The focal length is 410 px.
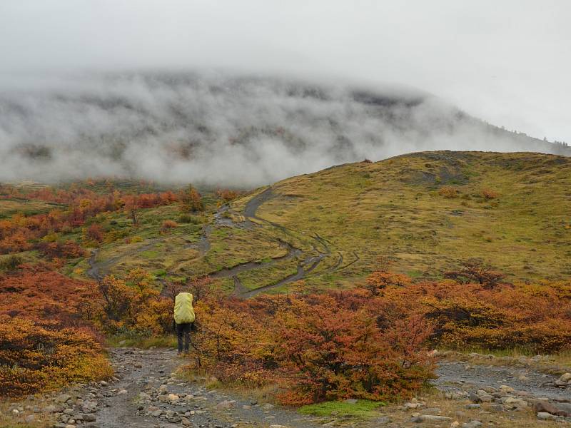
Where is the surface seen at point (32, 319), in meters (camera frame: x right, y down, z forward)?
(-10.17, 4.26, 16.47)

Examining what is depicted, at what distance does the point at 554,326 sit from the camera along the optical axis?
14.5 m

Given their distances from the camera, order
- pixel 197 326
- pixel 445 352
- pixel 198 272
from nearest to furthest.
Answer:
pixel 445 352 < pixel 197 326 < pixel 198 272

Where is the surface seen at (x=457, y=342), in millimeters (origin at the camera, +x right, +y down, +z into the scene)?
(7102, 5301, 16953)

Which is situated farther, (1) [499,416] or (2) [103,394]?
(2) [103,394]

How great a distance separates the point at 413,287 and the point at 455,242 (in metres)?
45.9

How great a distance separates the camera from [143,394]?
40.8 ft

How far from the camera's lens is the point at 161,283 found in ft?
163

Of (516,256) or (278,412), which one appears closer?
(278,412)

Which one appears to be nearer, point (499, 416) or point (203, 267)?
point (499, 416)

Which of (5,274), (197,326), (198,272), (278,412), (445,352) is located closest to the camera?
(278,412)

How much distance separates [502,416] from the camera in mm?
7430

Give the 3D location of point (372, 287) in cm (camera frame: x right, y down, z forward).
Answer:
(747, 630, 3528)

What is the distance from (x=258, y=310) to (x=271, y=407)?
18.5m

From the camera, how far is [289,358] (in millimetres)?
11055

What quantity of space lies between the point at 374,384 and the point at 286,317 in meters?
6.07

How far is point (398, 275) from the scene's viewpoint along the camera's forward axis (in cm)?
3756

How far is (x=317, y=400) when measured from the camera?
969 cm

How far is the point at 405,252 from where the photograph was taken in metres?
67.6

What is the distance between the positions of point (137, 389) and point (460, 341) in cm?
1253

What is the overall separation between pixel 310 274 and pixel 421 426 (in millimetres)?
53072

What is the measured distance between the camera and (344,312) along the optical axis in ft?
38.0

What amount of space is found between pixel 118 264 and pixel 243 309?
35.7 m
